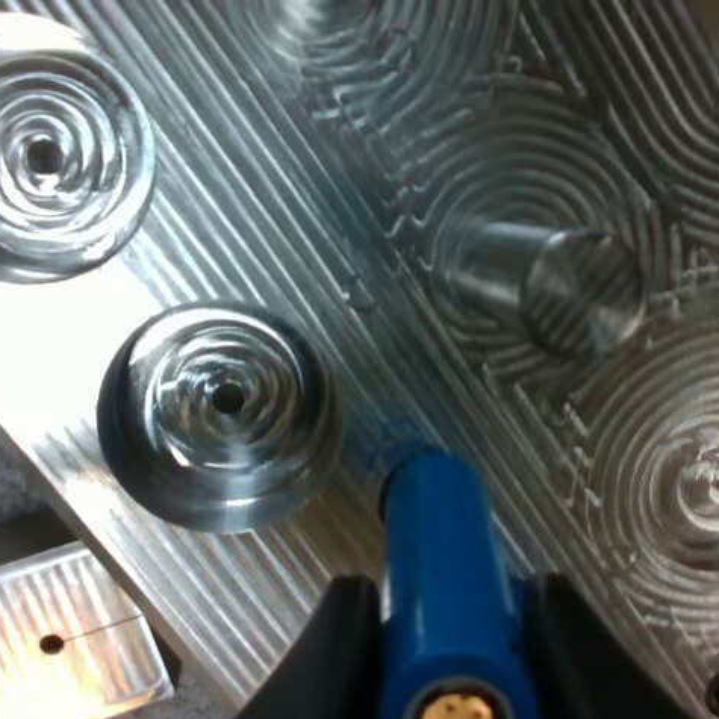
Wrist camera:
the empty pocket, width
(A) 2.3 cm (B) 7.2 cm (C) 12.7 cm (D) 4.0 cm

D

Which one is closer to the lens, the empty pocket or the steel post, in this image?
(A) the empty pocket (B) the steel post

B

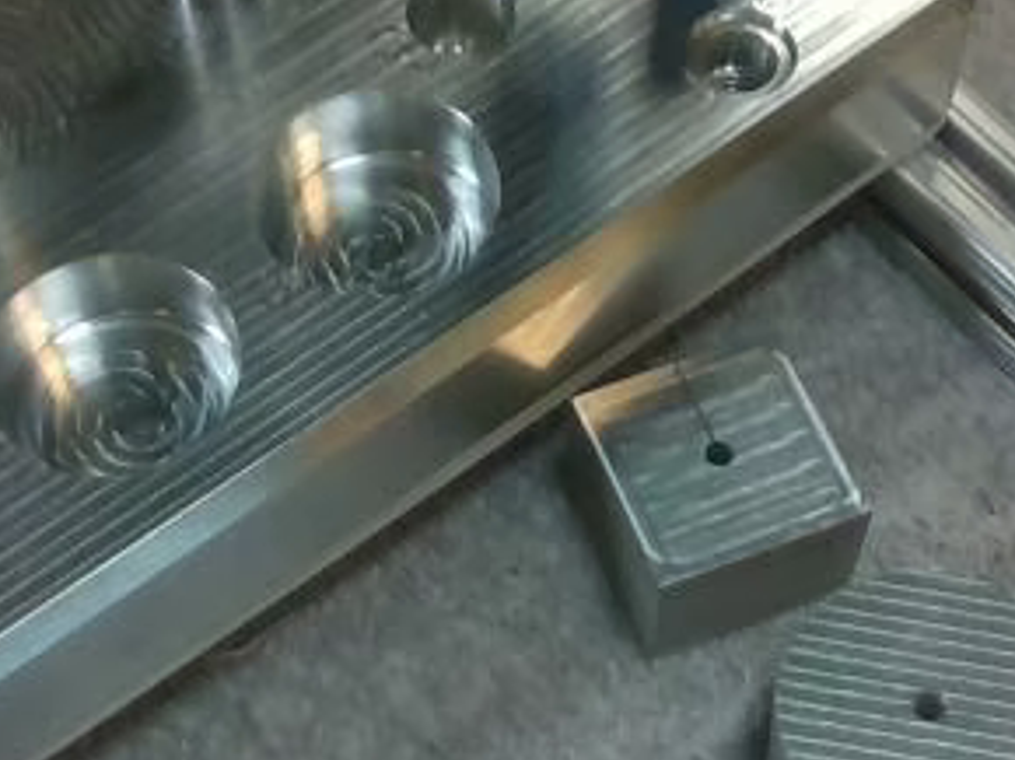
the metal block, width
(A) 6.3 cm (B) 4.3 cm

B

